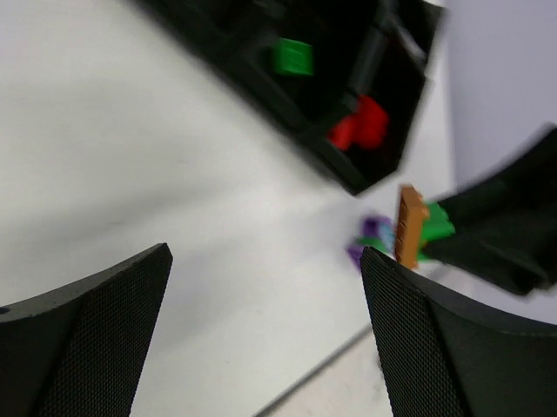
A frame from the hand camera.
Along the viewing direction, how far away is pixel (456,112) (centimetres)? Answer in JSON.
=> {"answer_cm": 70.3}
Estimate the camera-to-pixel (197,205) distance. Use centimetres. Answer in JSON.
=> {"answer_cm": 31.5}
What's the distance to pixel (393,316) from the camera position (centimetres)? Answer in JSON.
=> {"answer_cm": 10.7}
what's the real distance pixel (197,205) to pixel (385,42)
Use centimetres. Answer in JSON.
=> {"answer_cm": 30.2}
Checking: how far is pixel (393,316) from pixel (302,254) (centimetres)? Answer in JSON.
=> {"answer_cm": 30.4}
